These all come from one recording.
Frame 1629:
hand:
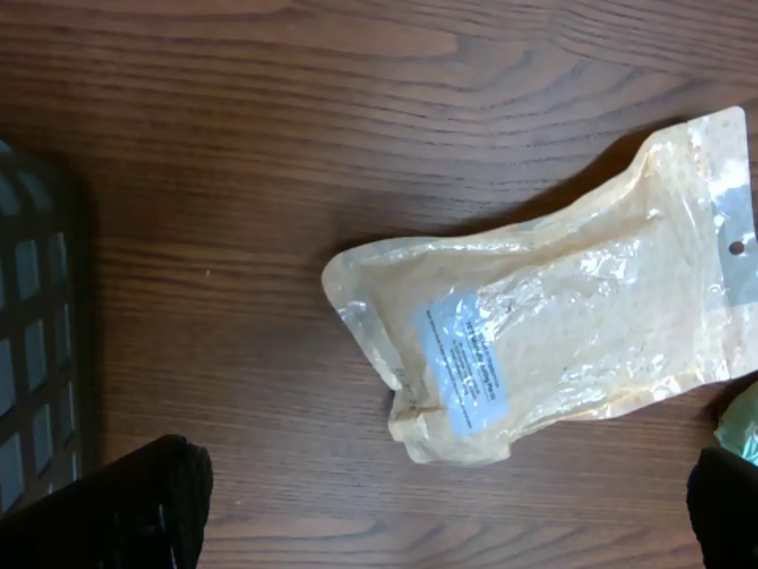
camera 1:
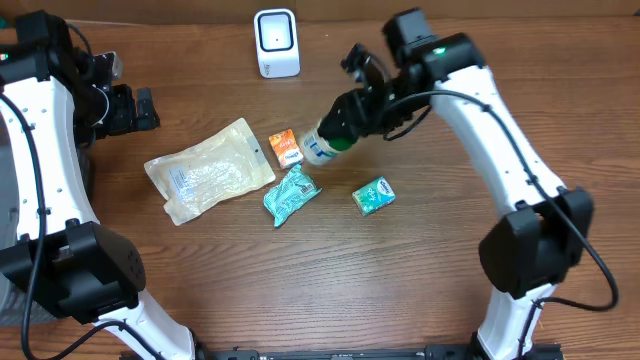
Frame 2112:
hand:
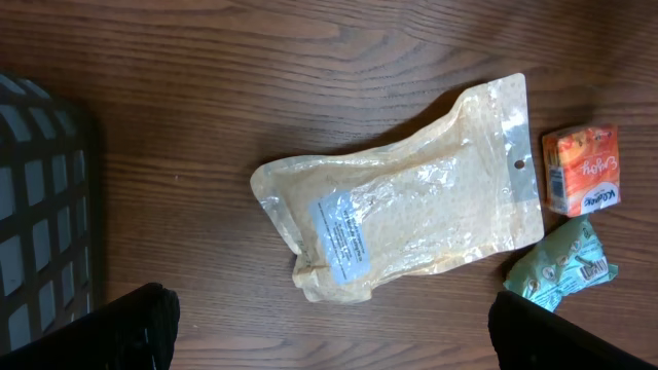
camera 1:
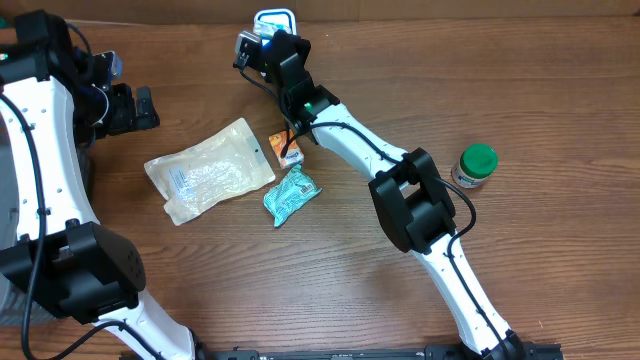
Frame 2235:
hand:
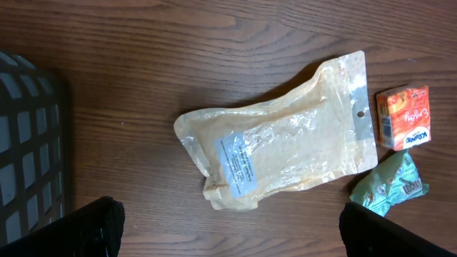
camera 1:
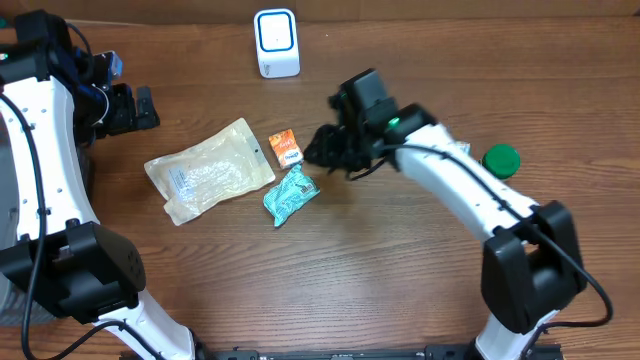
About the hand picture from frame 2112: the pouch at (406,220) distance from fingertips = 0.18 metres
